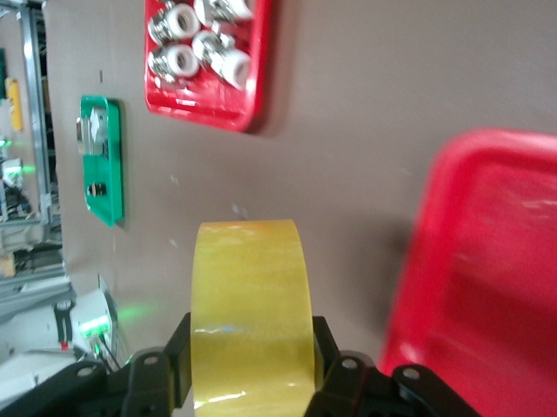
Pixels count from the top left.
which farther the spot at pixel x=60, y=88 vs the tape - The spot at pixel x=60, y=88.
further back: the red tray at x=487, y=260 or the spot at pixel x=35, y=67 - The spot at pixel x=35, y=67.
